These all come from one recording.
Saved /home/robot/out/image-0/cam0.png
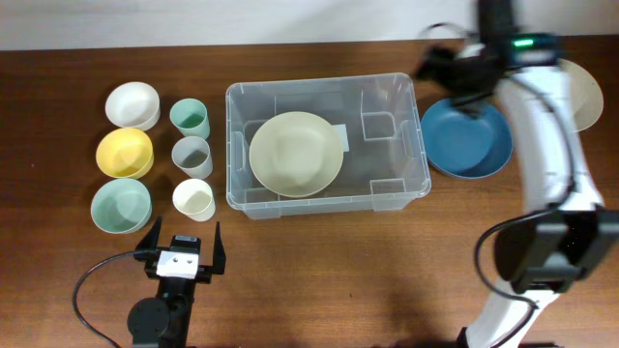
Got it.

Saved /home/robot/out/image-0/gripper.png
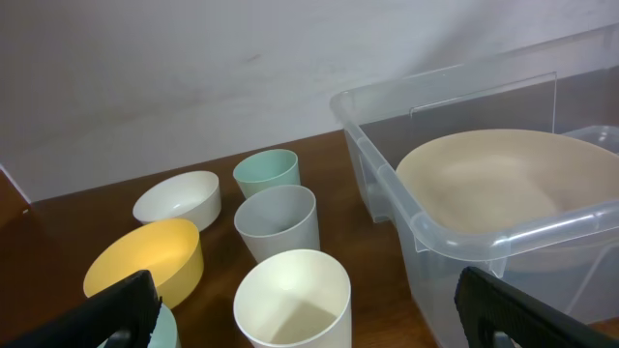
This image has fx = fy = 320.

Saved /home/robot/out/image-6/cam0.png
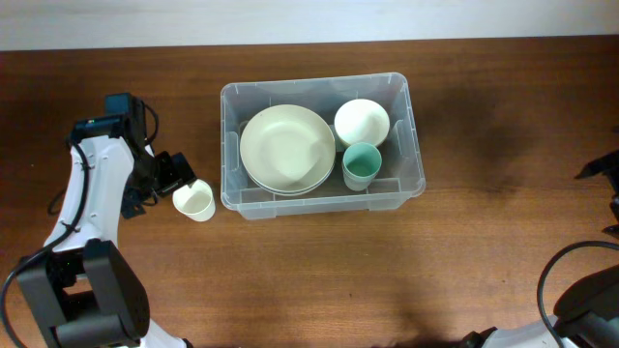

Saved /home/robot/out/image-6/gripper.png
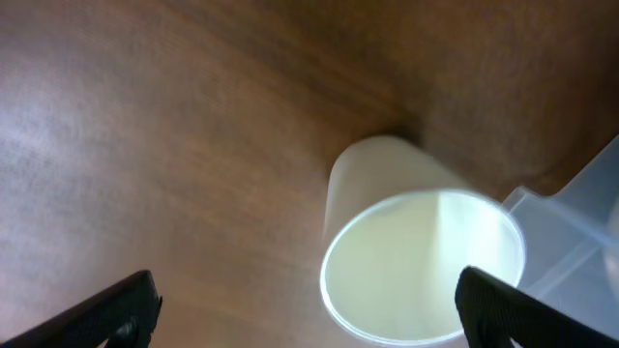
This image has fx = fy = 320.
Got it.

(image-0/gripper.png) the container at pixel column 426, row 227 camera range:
15.0 cm.
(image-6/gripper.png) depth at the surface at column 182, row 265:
22.1 cm.
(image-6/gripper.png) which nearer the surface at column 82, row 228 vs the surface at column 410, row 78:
The surface at column 410, row 78.
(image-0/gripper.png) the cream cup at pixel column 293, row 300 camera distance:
24.8 cm.
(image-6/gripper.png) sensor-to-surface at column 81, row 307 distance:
6.9 cm.
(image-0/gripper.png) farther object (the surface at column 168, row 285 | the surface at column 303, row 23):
The surface at column 303, row 23.
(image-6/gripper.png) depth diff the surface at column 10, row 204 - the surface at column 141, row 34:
4.1 cm.
